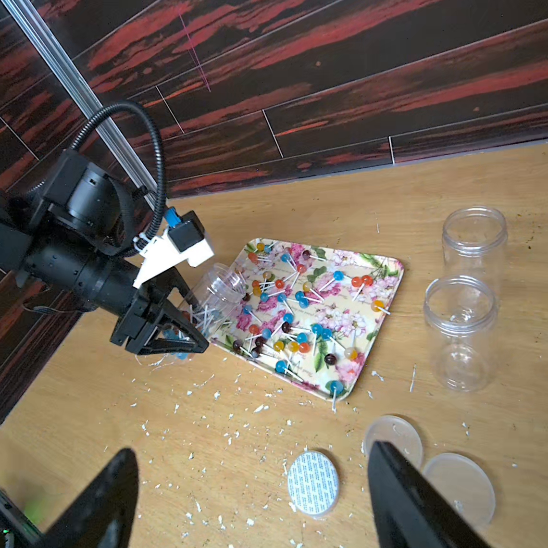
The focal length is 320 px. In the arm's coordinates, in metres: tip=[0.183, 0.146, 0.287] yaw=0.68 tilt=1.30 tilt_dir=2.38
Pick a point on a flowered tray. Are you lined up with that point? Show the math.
Flowered tray: at (395, 272)
Going straight down, the gripper lands: below the image
Error right in the image ≈ 0.098 m
Error up in the image ≈ 0.300 m
Image right, in the arm's axes = (cos(yaw), sin(yaw)) = (cos(0.68), sin(0.68)) = (0.778, 0.629)
Image up, in the arm's axes = (-sin(yaw), cos(yaw)) = (-0.629, 0.778)
Move = error right × image right + error up × image up = 0.098 × (0.778, 0.629) + 0.300 × (-0.629, 0.778) = (-0.112, 0.295) m
Goal = tip + move = (0.183, 0.146) + (-0.112, 0.295) = (0.071, 0.441) m
Distance to move = √((-0.112)² + 0.295²) = 0.316 m
Lined up (within 0.02 m)? 0.316 ≥ 0.02, so no
